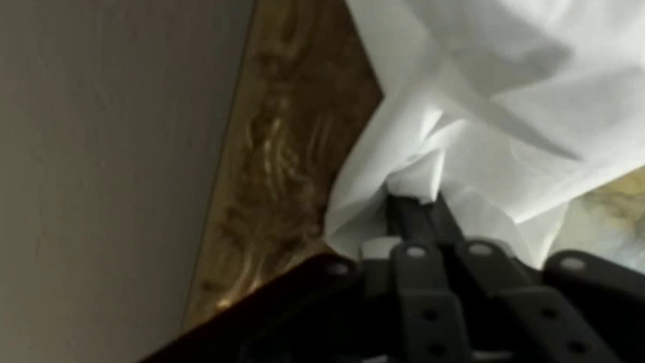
est. distance the surface at [281, 124] to the surface at [546, 284] - 8.8 centimetres.
measured distance the surface at [182, 74] to the surface at [141, 114] - 1.8 centimetres.
the surface at [52, 340] or the surface at [546, 284] nearer camera - The surface at [546, 284].
the surface at [141, 114] camera distance - 17.0 centimetres.
sensor-to-surface at [339, 247] distance - 17.3 centimetres.
depth to the surface at [281, 124] - 17.2 centimetres.
sensor-to-surface at [93, 34] distance - 15.6 centimetres.
